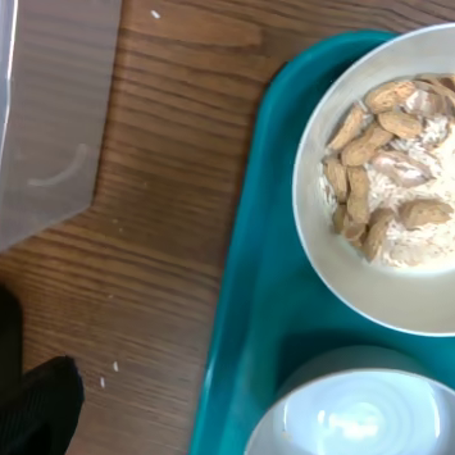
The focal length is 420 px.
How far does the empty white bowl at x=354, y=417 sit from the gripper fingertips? 15.7 cm.
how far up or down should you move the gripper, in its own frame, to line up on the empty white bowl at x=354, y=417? 12.0 cm down.
